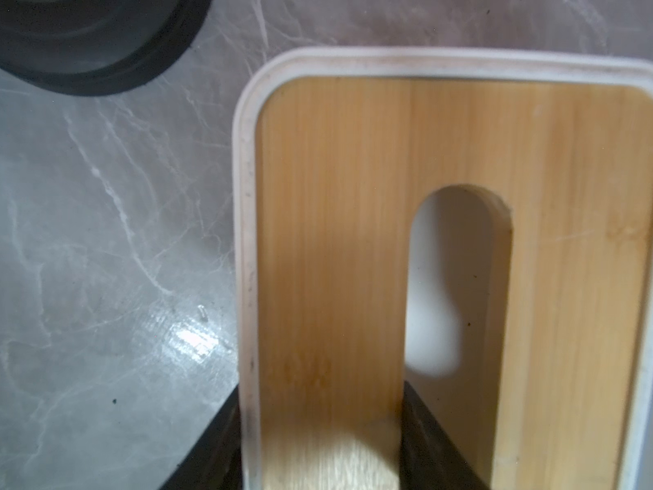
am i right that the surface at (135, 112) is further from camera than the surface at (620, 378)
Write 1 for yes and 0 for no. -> 1
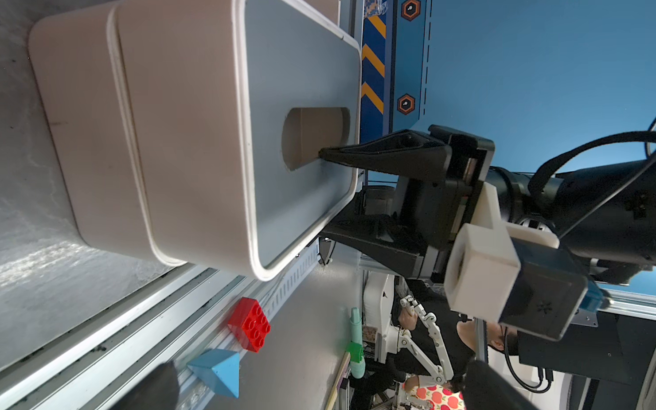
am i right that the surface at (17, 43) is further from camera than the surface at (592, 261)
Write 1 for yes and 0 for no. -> 0
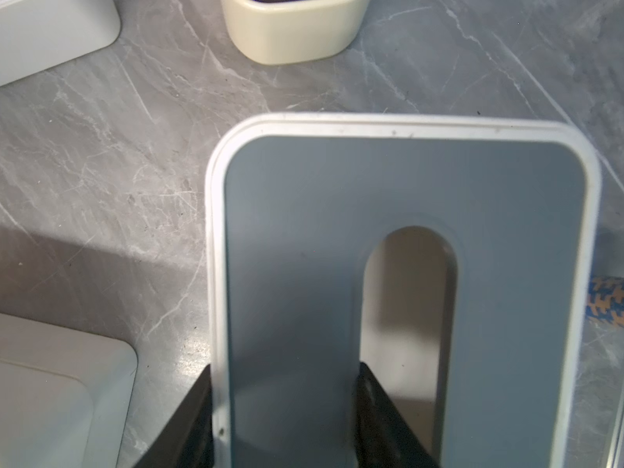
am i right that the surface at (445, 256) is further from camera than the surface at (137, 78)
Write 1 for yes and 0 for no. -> 0
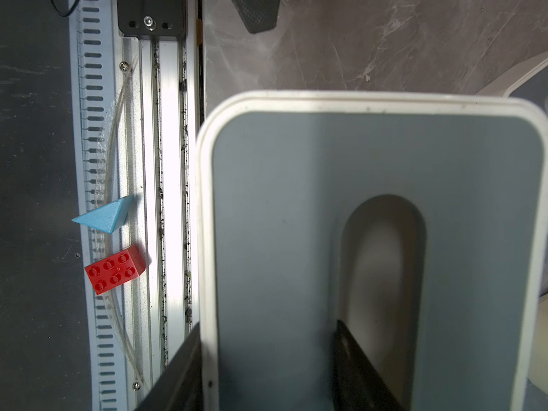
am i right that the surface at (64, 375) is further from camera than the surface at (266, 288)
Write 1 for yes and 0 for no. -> 1
